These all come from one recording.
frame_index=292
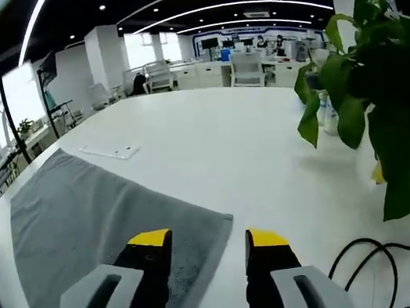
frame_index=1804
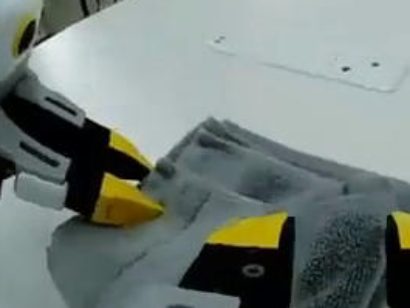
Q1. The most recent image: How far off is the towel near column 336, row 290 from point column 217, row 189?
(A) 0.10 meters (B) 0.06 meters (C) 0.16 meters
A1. (A) 0.10 meters

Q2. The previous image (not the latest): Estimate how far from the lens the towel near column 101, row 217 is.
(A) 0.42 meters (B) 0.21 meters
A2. (B) 0.21 meters

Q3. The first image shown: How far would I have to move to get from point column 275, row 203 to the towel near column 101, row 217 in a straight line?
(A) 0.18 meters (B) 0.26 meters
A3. (B) 0.26 meters

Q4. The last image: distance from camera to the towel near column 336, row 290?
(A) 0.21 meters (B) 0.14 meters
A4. (B) 0.14 meters

